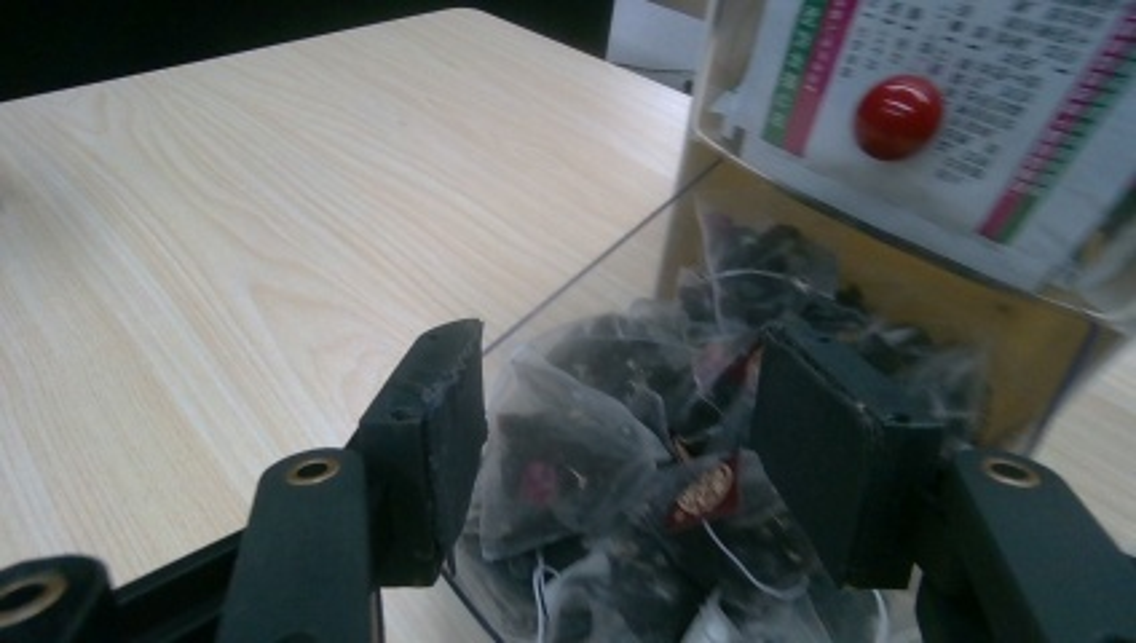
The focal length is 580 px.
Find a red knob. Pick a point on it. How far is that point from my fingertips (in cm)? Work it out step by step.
Where the fingertips would meet: pixel (613, 355), depth ≈ 11.2 cm
Red knob: pixel (898, 116), depth ≈ 11.9 cm
Ahead = object depth - fingertip depth = 11.9 - 11.2 = 0.7 cm
Right of the fingertips ≈ 5.9 cm
Down from the fingertips ≈ -4.8 cm
Straight-line distance = √(ahead² + right² + down²) = √(0.7² + 5.9² + (-4.8)²) = 7.6 cm
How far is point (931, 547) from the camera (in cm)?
6.8
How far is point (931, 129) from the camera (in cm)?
11.9
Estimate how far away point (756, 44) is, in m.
0.148
